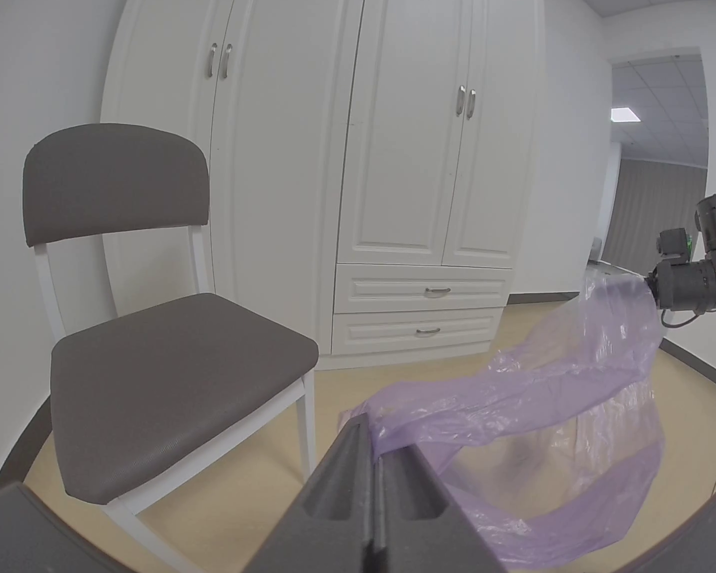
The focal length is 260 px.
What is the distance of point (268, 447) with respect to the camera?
2.134 feet

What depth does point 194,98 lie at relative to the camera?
573 mm

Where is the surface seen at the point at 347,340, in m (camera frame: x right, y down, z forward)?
(-0.041, 0.206, 0.981)

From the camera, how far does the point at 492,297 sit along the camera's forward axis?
1.063 metres

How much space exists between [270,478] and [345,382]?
45.9 centimetres

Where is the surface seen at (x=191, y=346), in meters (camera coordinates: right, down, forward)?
(-0.262, 0.093, 0.363)

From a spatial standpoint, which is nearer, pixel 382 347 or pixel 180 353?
pixel 180 353

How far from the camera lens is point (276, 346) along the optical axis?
0.397m

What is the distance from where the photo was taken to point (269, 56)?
57.7 centimetres

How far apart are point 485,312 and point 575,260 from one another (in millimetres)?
1652

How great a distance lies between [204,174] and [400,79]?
2.109 ft

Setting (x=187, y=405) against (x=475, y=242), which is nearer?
(x=187, y=405)

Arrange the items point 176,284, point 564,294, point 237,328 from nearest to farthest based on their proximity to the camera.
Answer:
1. point 237,328
2. point 176,284
3. point 564,294

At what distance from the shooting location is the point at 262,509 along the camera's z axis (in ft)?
1.559

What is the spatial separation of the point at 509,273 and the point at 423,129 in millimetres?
709

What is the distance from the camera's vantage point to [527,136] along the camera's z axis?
0.831 metres

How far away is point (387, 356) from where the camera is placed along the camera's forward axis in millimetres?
1056

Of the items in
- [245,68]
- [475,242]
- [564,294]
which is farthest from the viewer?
[564,294]

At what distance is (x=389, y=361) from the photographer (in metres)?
1.069

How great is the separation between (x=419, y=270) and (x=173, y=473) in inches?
34.59

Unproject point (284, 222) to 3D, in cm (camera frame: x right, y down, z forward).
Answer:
(-22.7, -19.6, 77.2)

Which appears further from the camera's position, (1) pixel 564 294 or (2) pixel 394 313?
(1) pixel 564 294

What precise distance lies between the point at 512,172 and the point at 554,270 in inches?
58.52
